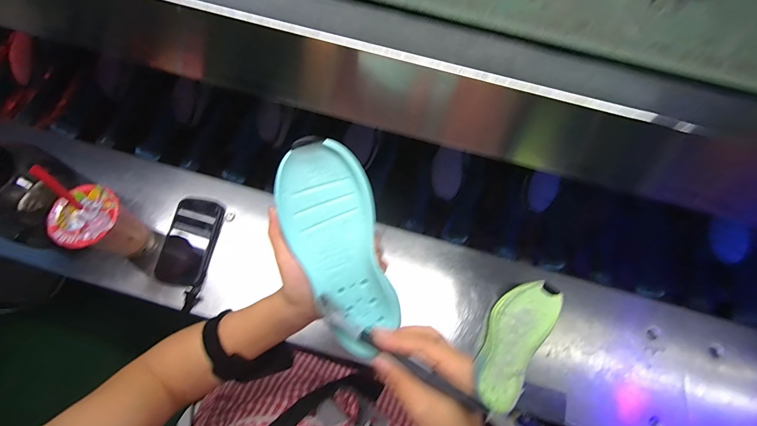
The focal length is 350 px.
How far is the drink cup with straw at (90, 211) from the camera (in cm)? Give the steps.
Edge pixels: (29, 169), (152, 243)
Real size ≈ 21.4 cm
Size in pixels = √((152 - 29)² + (243 - 169)²) = 144 px
Distance from the camera = focal length × real size / size in pixels = 350 × 21.4 / 144 = 52.0 cm
